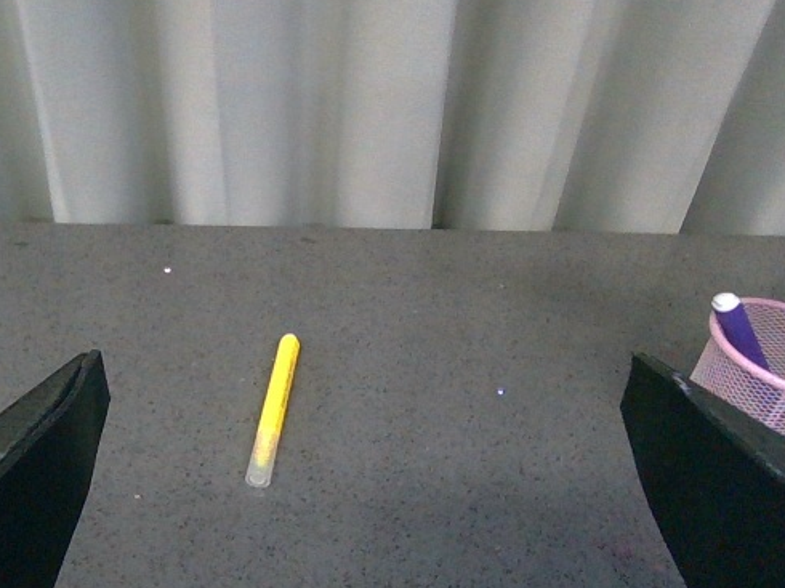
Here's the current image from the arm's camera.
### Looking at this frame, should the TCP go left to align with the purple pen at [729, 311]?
No.

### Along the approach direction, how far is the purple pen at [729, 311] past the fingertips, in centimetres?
24 cm.

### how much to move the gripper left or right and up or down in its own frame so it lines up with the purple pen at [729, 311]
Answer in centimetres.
26 cm to the right / 16 cm down.

